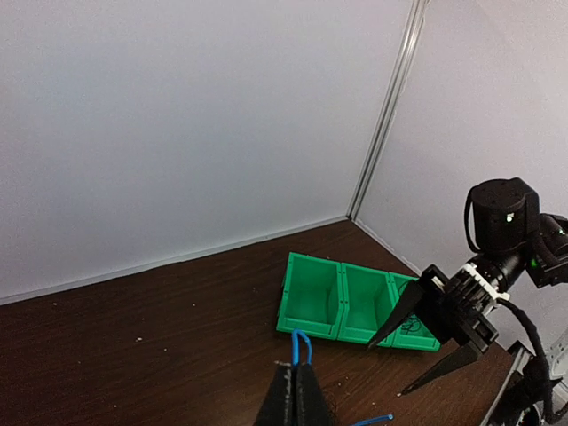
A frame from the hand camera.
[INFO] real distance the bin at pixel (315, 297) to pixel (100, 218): 19.9 inches
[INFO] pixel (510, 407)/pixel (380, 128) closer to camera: Pixel (510, 407)
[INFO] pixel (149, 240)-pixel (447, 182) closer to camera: Pixel (149, 240)
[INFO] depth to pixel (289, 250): 31.8 inches
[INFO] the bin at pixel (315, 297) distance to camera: 26.6 inches
